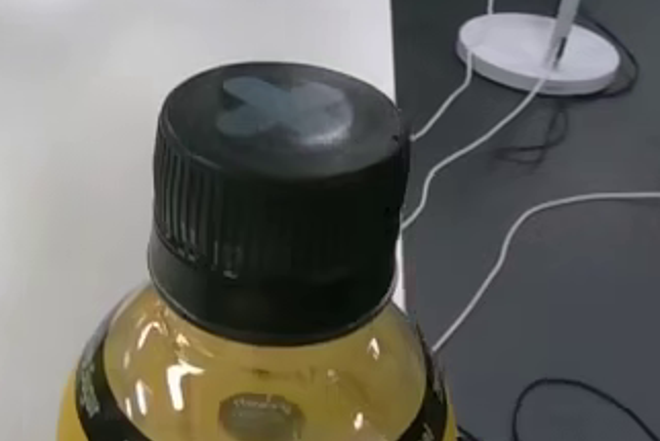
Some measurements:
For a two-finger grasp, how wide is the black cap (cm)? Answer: 3 cm.
